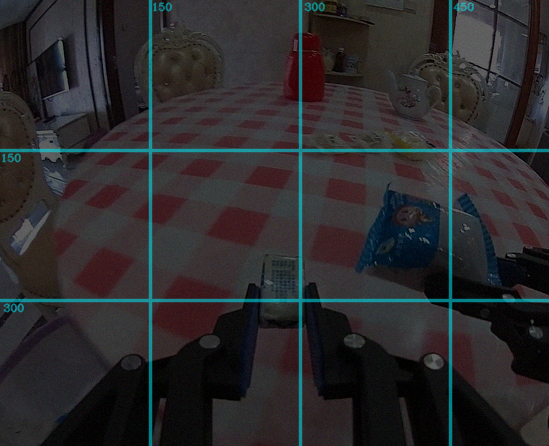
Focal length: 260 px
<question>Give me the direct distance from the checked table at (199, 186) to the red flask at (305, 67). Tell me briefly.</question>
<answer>About 589 mm.</answer>
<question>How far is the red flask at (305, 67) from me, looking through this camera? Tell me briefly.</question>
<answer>Looks like 707 mm.</answer>
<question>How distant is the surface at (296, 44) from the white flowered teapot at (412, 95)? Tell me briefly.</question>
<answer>Looks like 395 mm.</answer>
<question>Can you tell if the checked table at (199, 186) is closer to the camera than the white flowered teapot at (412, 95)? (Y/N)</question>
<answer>Y</answer>
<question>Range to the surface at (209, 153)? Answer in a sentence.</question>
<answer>Its depth is about 445 mm.</answer>
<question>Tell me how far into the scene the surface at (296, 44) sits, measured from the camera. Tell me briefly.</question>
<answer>Roughly 687 mm from the viewpoint.</answer>
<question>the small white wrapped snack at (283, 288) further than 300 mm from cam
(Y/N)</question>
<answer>N</answer>
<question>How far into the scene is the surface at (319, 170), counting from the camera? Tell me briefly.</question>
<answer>Estimated at 400 mm.</answer>
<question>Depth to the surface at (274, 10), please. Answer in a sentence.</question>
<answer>It's about 1134 mm away.</answer>
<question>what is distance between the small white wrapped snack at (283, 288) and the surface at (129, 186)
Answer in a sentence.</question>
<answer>I'd say 343 mm.</answer>
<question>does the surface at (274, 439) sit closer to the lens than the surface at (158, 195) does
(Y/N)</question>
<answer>Y</answer>
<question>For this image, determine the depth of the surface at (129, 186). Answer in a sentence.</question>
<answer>The surface at (129, 186) sits about 359 mm away.</answer>
